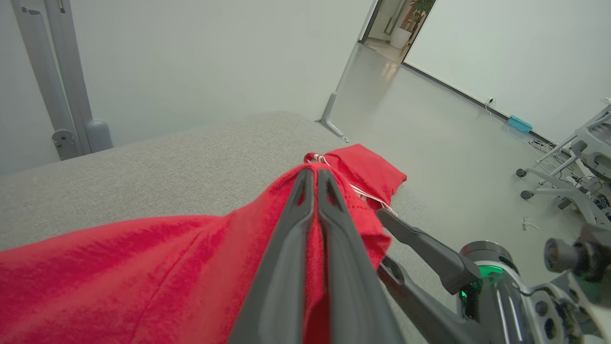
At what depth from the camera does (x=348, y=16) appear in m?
0.912

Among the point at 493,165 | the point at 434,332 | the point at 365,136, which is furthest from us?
the point at 493,165

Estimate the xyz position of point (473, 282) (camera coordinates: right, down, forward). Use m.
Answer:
(0.116, 0.084, 0.156)

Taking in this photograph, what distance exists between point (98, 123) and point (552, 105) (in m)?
3.793

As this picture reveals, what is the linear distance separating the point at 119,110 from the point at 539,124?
3745 mm

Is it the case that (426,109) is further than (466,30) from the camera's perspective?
No

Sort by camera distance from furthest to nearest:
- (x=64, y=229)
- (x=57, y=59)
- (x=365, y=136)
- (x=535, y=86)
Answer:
(x=535, y=86) > (x=365, y=136) > (x=57, y=59) > (x=64, y=229)

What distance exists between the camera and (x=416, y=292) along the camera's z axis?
0.123 m

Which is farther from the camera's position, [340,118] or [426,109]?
[426,109]

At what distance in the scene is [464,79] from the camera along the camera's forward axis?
298.4 cm

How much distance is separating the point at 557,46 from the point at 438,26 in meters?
1.288

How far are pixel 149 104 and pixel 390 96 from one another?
209.2 centimetres

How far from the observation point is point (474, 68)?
287.3 centimetres

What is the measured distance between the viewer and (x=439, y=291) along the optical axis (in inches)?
12.42

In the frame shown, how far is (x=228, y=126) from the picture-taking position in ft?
1.520

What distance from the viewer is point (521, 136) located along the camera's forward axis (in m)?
2.545

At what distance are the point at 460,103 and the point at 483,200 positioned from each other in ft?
6.394

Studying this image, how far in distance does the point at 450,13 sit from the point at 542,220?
2.769m

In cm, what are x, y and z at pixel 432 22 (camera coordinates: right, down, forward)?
(166.5, -186.8, 303.3)

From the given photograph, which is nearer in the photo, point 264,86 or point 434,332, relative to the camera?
point 434,332

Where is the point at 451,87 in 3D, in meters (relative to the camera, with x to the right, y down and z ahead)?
(1.963, -1.019, 3.109)

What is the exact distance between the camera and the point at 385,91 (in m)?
2.268

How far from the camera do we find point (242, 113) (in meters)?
0.835
